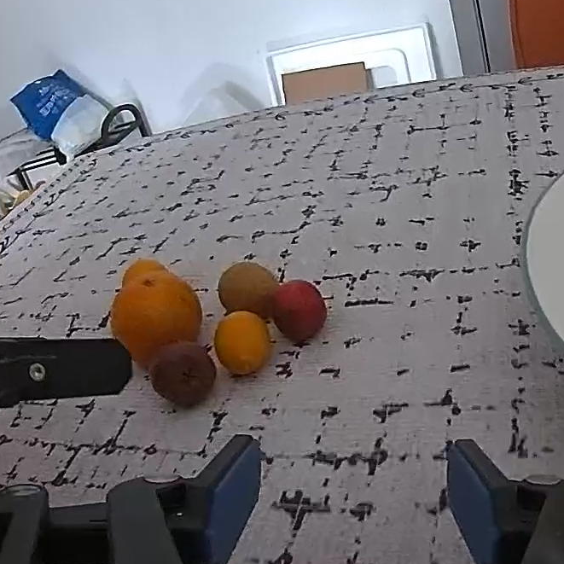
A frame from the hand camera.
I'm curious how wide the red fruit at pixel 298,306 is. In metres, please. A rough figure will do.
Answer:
0.02m
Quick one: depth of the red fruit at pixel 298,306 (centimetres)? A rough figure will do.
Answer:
25cm
